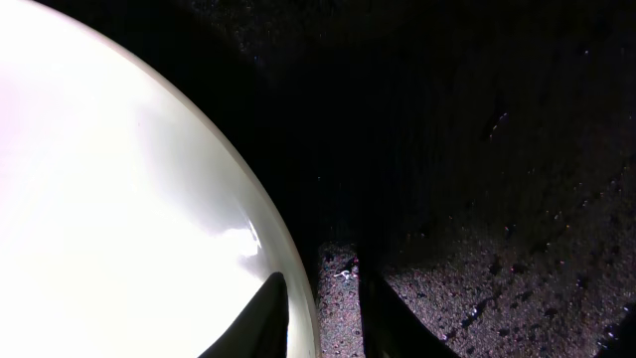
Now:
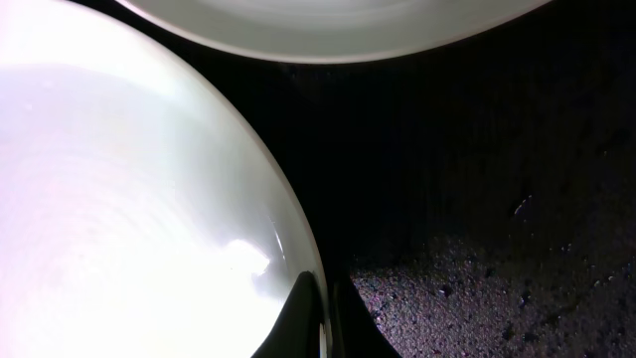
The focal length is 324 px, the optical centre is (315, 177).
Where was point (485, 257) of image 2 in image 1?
[463, 187]
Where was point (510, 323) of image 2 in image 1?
[496, 256]
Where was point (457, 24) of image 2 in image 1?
out of view
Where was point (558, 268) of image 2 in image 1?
[543, 191]
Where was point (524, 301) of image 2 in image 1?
[509, 231]
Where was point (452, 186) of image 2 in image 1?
[418, 113]
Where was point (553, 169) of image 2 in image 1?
[527, 79]
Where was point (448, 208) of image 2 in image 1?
[417, 138]
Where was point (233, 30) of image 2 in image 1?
out of view
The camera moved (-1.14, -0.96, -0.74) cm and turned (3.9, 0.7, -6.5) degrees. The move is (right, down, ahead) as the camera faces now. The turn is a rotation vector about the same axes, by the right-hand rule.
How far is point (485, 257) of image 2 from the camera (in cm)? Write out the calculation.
Match in image 1: (463, 187)
Lens distortion: small
Without the rotation = (463, 187) rotated by (-3.9, -0.7, 6.5) degrees = (456, 226)
Shift in y = 226 - 257 = -31 px
Pixels from centre = 226 - 177 = 49 px
Depth = (focal length * move down - pixels from centre * move ahead) / shift = (324 * (-0.96) - 49 * (-0.74)) / (-31) = (-311.04 - (-36.26)) / (-31) = -274.78 / (-31) = 8.9 cm
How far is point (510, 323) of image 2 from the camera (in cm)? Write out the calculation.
Match in image 1: (496, 256)
Lens distortion: small
Without the rotation = (496, 256) rotated by (-3.9, -0.7, 6.5) degrees = (483, 299)
Shift in x = 483 - 510 = -27 px
Pixels from centre = 483 - 315 = 168 px
Depth = (focal length * move right - pixels from centre * move ahead) / shift = (324 * (-1.14) - 168 * (-0.74)) / (-27) = (-369.36 - (-124.32)) / (-27) = -245.04 / (-27) = 9.1 cm
